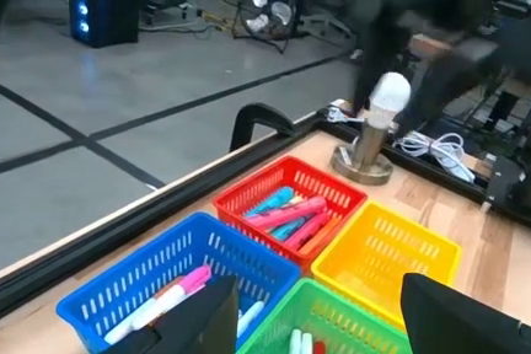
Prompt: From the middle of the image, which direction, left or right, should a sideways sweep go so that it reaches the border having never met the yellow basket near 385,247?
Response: left

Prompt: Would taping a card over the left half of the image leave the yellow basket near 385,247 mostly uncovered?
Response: yes

